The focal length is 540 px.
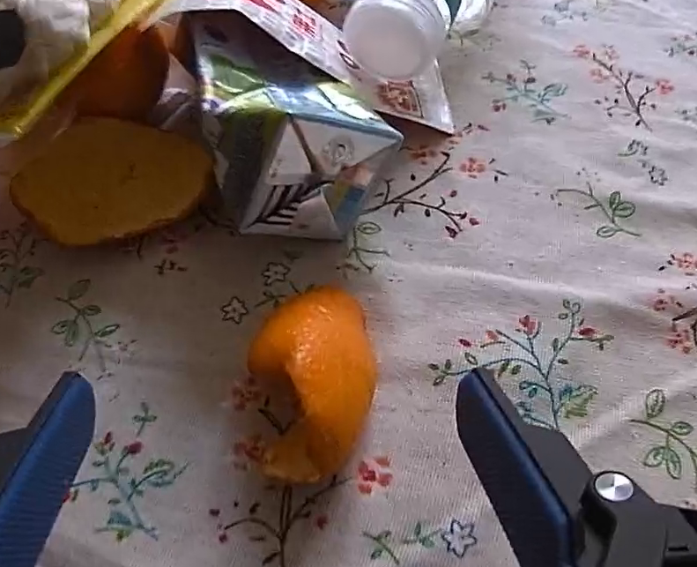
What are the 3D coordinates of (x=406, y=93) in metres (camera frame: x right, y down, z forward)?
(0.026, -0.078, 0.215)

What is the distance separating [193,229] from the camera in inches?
7.66

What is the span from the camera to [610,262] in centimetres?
17.3

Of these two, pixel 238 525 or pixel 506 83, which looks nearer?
pixel 238 525

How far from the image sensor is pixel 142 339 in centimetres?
17.2

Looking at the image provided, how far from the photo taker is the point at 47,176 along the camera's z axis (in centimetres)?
18.2

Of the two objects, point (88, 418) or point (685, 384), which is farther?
point (685, 384)

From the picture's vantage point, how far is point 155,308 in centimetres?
17.8

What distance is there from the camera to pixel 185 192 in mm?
182

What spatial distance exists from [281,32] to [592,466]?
17.6 centimetres

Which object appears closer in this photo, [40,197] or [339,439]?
[339,439]

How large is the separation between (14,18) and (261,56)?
88 millimetres

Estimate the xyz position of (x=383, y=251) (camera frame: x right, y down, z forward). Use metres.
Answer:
(0.012, -0.011, 0.184)

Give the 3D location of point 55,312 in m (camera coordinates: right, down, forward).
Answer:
(-0.107, 0.012, 0.179)

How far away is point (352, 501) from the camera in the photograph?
140 millimetres

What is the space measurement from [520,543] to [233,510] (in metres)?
0.09

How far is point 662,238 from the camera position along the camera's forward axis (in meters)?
0.17

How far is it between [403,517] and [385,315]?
0.207ft

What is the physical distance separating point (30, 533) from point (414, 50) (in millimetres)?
203

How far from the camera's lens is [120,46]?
17.0 cm

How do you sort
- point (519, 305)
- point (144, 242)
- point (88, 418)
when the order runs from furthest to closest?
point (144, 242), point (519, 305), point (88, 418)

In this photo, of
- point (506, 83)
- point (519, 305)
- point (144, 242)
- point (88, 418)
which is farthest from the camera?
point (506, 83)

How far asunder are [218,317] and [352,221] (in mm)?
55
